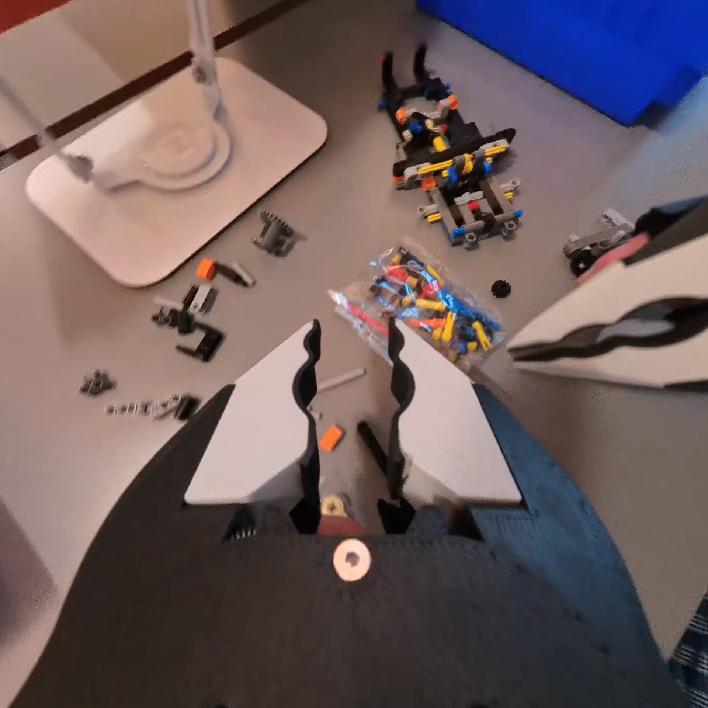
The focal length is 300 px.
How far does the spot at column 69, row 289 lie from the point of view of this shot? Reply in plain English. Estimated at 22.7 centimeters.
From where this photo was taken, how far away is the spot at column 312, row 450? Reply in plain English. Around 7.4 centimeters.
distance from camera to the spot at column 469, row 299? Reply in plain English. The spot at column 469, row 299 sits about 22.7 centimeters away.
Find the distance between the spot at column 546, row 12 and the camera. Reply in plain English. Its depth is about 26.1 centimeters.
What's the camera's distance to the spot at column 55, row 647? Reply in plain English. It's roughly 4.3 centimeters from the lens.
